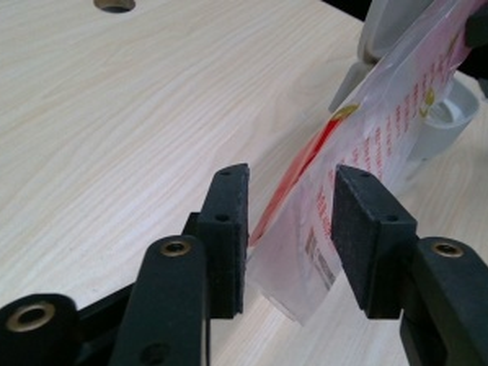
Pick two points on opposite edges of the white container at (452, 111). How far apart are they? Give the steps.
Real size ~ 7.3 cm
Edges: (413, 159), (469, 91)
Apparent size = sqrt((469 - 413)**2 + (159 - 91)**2) = 88 px
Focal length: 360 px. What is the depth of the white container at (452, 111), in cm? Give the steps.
Distance from the camera = focal length * real size / apparent size = 360 * 7.3 / 88 = 29.9 cm
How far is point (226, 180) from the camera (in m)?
0.101
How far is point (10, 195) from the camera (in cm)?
26.9
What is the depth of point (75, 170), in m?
0.292
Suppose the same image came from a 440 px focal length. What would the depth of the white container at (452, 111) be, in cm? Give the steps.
Distance from the camera = focal length * real size / apparent size = 440 * 7.3 / 88 = 36.5 cm
